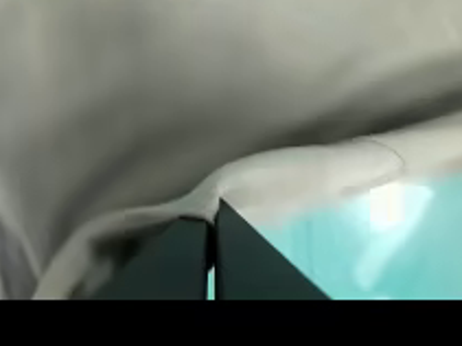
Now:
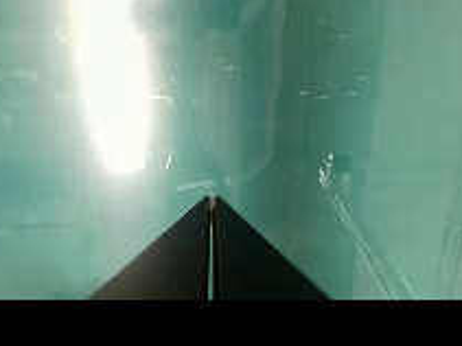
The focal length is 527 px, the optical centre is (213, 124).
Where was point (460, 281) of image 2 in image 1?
out of view
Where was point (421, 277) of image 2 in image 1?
out of view
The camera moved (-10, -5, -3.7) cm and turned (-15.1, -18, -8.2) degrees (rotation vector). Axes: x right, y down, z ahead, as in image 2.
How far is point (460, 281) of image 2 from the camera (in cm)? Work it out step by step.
Match in image 1: out of view, so can't triangulate
Depth ~ 40.9 cm
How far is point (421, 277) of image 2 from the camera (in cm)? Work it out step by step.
Match in image 1: out of view, so can't triangulate
Depth ~ 40.6 cm
